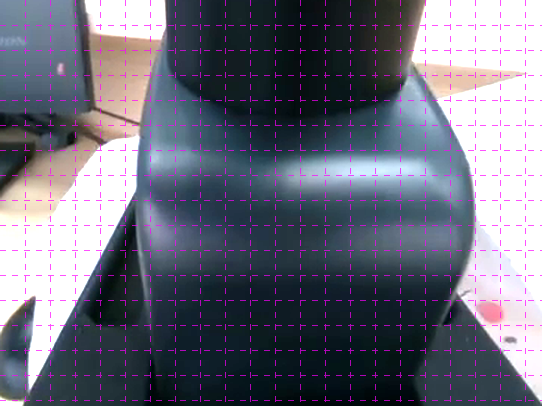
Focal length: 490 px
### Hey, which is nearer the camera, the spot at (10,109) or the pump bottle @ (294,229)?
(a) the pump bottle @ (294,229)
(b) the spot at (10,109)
(a)

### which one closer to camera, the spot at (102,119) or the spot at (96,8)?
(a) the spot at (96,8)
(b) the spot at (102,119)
(a)

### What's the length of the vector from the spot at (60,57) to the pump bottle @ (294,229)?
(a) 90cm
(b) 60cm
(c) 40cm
(c)

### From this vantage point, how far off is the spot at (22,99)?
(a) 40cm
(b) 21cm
(a)

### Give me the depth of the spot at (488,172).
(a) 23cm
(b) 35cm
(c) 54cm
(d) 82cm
(a)

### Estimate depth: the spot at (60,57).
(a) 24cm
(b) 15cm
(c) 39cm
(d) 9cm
(c)

